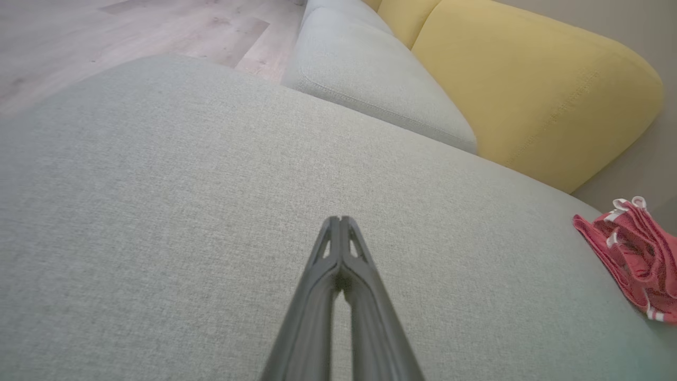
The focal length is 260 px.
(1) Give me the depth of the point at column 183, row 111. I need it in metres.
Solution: From the viewpoint of this photo, the point at column 183, row 111 is 0.284 m away.
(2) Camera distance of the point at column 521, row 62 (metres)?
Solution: The point at column 521, row 62 has a depth from the camera of 0.716 m.
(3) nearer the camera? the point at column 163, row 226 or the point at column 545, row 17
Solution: Between the point at column 163, row 226 and the point at column 545, row 17, the one more in the foreground is the point at column 163, row 226.
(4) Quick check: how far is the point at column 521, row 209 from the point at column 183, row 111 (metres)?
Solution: A straight line from the point at column 521, row 209 to the point at column 183, row 111 would be 0.479 m long.
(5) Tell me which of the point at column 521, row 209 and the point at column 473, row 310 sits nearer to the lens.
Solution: The nearer to the camera, of the point at column 521, row 209 and the point at column 473, row 310, is the point at column 473, row 310.
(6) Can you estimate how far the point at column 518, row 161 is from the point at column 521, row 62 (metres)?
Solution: Between the point at column 521, row 62 and the point at column 518, row 161, the distance is 0.288 m.
